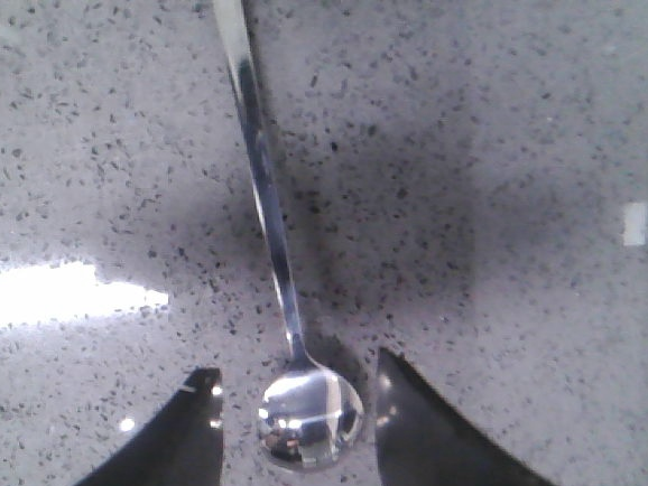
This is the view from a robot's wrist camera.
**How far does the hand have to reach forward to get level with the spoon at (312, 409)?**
Roughly 63 mm

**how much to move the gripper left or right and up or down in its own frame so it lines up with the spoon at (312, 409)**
3 mm right, then 46 mm down

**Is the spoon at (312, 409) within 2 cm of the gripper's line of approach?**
No

